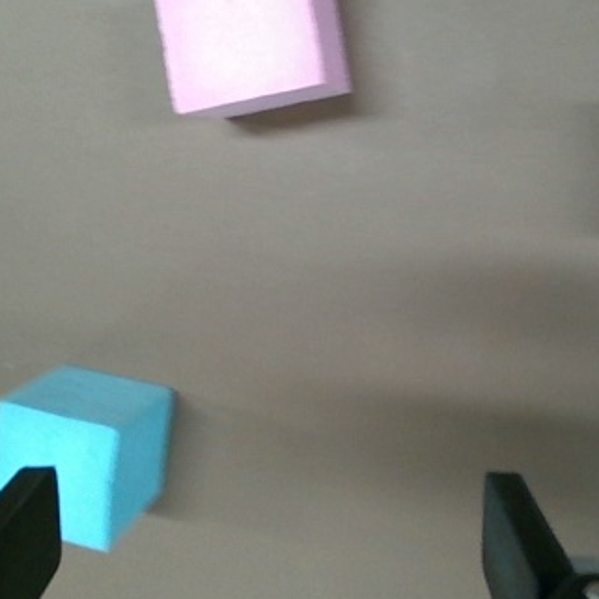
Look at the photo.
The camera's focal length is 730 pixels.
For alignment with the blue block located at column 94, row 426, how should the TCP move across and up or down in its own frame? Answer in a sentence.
The alignment correction needed for the blue block located at column 94, row 426 in the end effector's frame is 9.1 centimeters left and 4.8 centimeters down.

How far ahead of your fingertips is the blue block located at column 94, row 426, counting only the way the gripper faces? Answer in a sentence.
The axial distance from the jaws to the blue block located at column 94, row 426 is 15.3 centimeters.

